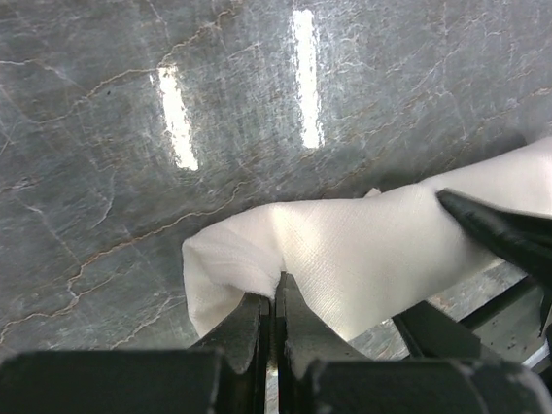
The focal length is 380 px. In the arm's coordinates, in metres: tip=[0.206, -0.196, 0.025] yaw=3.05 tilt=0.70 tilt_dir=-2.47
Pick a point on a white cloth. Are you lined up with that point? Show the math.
White cloth: pixel (364, 258)
Where the gripper would land if lowered vertically: (251, 262)
Offset right in the picture ~ 0.040 m
Offset up in the picture ~ 0.003 m
Picture right, in the arm's axes = (cos(yaw), sin(yaw)) = (cos(3.05), sin(3.05)) = (-0.996, 0.091)
Picture up, in the arm's axes = (-sin(yaw), cos(yaw)) = (-0.091, -0.996)
Move = offset right * picture right + offset up * picture up = 0.040 * (-0.996, 0.091) + 0.003 * (-0.091, -0.996) = (-0.040, 0.001) m
Goal = tip + move = (0.206, -0.196) + (-0.040, 0.001) = (0.166, -0.195) m
Length of the move = sqrt((-0.040)**2 + 0.001**2) = 0.040 m
Lined up (within 0.02 m)? 0.040 >= 0.02, so no
